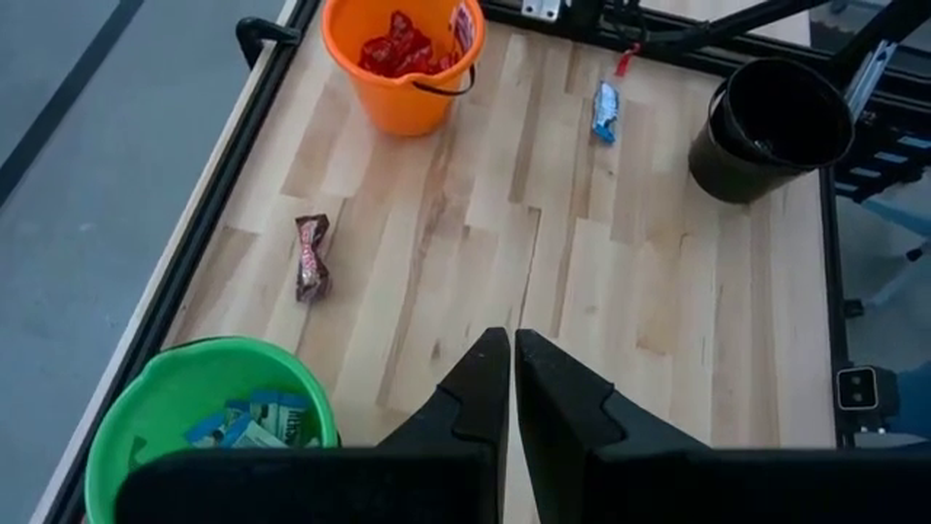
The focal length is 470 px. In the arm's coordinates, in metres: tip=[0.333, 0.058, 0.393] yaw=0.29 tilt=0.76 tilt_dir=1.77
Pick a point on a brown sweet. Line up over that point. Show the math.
Brown sweet: pixel (312, 255)
Going straight down, the gripper lands at: (449, 440)
Gap right in the image ≈ -0.150 m
Gap up in the image ≈ 0.183 m
Image right, in the arm's axes = (cos(yaw), sin(yaw)) = (cos(0.29), sin(0.29)) = (0.958, 0.286)
Image up, in the arm's axes = (-sin(yaw), cos(yaw)) = (-0.286, 0.958)
Move = gap right · image right + gap up · image up = -0.150 · (0.958, 0.286) + 0.183 · (-0.286, 0.958) = (-0.196, 0.132) m
New position = tip + move = (0.333, 0.058) + (-0.196, 0.132) = (0.137, 0.190) m
Distance to move = √((-0.196)² + 0.132²) = 0.236 m
Already lined up (within 0.02 m)? 0.236 ≥ 0.02, so no
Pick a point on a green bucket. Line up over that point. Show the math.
Green bucket: pixel (204, 428)
Going straight down, the gripper lands at: (449, 440)
Gap right in the image ≈ -0.220 m
Gap up in the image ≈ 0.006 m
Image right, in the arm's axes = (cos(yaw), sin(yaw)) = (cos(0.29), sin(0.29)) = (0.958, 0.286)
Image up, in the arm's axes = (-sin(yaw), cos(yaw)) = (-0.286, 0.958)
Move = gap right · image right + gap up · image up = -0.220 · (0.958, 0.286) + 0.006 · (-0.286, 0.958) = (-0.212, -0.057) m
New position = tip + move = (0.333, 0.058) + (-0.212, -0.057) = (0.121, 0.001) m
Distance to move = √((-0.212)² + (-0.057)²) = 0.220 m
Already lined up (within 0.02 m)? 0.220 ≥ 0.02, so no
